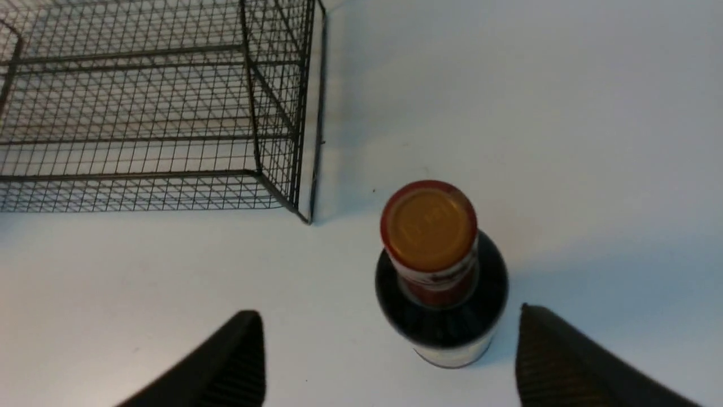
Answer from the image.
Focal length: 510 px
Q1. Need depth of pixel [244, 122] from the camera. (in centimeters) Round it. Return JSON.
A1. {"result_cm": 50}

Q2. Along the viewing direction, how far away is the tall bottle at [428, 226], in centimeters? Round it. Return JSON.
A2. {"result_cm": 18}

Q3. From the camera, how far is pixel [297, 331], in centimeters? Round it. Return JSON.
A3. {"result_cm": 43}

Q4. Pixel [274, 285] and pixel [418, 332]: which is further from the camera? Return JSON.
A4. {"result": "pixel [274, 285]"}

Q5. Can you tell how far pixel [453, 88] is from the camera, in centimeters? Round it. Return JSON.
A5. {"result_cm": 48}

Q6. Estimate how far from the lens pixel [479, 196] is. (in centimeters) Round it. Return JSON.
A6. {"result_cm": 44}

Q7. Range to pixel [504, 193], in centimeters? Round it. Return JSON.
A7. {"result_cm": 44}

